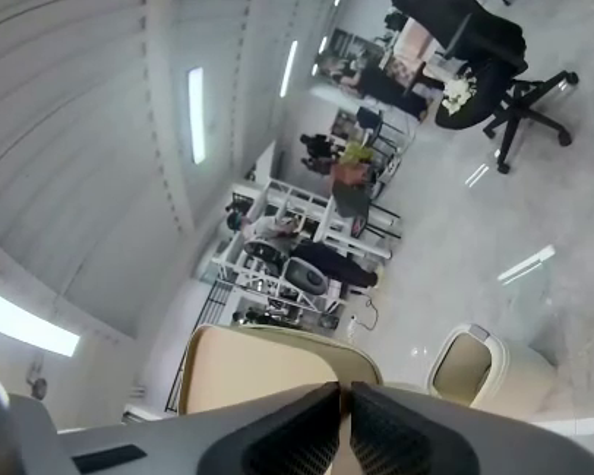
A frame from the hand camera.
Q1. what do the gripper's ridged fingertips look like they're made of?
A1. They look like rubber or a similar soft plastic.

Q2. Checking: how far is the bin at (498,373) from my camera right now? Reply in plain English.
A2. The depth is 0.29 meters.

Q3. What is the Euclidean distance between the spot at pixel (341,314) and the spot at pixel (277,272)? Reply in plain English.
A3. Straight line: 1.38 meters.

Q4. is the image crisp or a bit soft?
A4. a bit soft and blurry

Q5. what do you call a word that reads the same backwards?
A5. a palindrome

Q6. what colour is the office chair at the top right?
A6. The office chair is black.

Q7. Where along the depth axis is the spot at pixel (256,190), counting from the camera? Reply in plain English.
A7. It's about 4.18 meters away.

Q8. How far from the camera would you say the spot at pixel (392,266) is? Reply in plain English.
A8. The depth is 1.89 meters.

